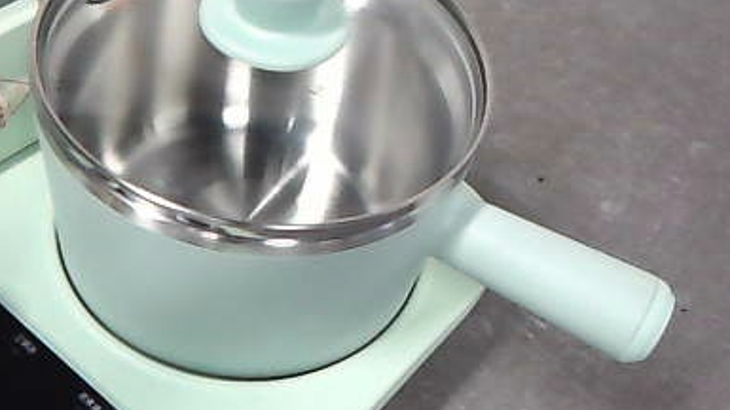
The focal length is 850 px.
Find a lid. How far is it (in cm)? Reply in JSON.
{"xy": [256, 80], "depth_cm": 27.8}
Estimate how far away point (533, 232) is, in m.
0.296
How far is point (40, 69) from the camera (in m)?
0.278
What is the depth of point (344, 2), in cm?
30.2
